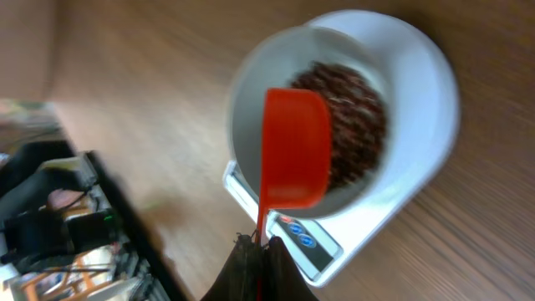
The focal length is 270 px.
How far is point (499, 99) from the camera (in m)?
0.175
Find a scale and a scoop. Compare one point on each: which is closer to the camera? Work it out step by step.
Scale: at (326, 239), depth ≈ 23.4 cm
Scoop: at (296, 126), depth ≈ 10.0 cm
Comparison: 10.0 < 23.4
Answer: scoop
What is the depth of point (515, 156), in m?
0.171
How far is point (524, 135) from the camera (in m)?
0.168
